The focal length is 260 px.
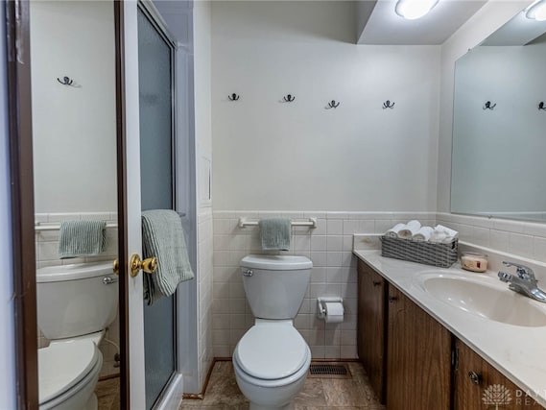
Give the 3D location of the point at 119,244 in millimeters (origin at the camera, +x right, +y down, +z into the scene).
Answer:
(-444, 114, 784)

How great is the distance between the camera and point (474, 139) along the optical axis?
58.7 inches

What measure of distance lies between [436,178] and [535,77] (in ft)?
2.47

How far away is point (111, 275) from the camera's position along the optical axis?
775mm

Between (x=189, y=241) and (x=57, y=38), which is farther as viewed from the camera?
(x=189, y=241)

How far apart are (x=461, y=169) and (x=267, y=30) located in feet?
5.05

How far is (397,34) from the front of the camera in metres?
1.62

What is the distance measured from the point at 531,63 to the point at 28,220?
6.04ft

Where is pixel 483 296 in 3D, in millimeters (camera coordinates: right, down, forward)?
(913, 396, 1114)

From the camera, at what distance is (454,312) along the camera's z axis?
84 centimetres

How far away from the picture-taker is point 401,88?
1.76 m

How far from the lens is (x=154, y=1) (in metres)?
1.39

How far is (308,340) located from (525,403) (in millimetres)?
1394

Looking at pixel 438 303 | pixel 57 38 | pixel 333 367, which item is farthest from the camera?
pixel 333 367

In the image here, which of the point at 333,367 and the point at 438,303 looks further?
the point at 333,367

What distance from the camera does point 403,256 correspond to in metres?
1.51

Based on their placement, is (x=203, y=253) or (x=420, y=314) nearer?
(x=420, y=314)

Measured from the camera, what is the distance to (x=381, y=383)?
53.2 inches

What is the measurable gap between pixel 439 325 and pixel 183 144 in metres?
1.40

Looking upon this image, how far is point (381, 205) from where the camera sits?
5.90 ft

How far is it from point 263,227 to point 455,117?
139 centimetres

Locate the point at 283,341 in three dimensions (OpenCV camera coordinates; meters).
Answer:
(0.06, 0.70, 1.36)

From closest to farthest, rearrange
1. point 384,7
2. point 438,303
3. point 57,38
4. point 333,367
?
1. point 57,38
2. point 438,303
3. point 384,7
4. point 333,367
